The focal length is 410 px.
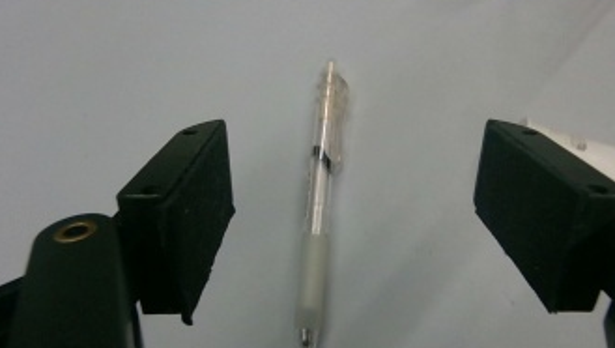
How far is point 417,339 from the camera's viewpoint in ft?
0.534

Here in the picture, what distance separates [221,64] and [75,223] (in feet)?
0.556

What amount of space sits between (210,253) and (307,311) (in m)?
0.088

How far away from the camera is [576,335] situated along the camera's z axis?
0.156 m

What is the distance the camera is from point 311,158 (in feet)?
0.655

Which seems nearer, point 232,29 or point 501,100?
point 501,100

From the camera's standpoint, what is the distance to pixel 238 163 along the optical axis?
204 millimetres

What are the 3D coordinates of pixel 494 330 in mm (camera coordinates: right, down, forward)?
(76, 63, 161)

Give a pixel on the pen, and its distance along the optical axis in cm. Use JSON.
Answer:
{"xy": [322, 214], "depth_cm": 18.5}

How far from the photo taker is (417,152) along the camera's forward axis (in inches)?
7.71

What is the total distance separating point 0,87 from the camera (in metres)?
0.241

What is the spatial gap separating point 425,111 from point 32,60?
230 millimetres

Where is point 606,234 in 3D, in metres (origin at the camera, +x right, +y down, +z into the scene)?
(0.056, 0.011, 0.073)

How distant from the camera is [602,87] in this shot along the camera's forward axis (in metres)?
0.199

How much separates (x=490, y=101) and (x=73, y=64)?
235mm

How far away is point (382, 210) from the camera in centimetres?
18.6

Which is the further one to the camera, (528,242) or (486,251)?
(486,251)

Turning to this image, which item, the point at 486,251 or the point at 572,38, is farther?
the point at 572,38
